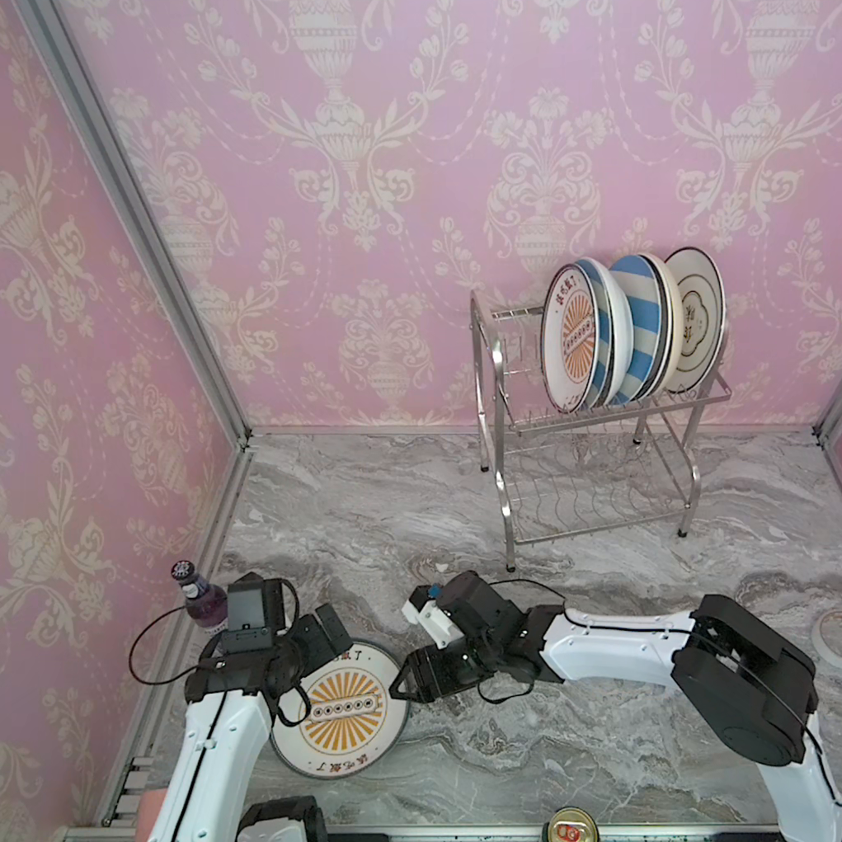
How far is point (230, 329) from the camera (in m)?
1.094
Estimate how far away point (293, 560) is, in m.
1.046
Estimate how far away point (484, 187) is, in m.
0.901
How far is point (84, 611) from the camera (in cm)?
82.5
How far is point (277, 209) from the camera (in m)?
0.929
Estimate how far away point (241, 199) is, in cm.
91.7
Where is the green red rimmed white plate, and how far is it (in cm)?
(679, 323), 77.3 cm
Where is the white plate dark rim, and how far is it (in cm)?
(703, 297), 83.8 cm
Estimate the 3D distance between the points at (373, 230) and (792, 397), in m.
0.843
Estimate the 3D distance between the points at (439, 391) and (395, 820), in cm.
74.3
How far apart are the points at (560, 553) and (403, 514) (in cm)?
29.1
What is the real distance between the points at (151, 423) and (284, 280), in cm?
31.6
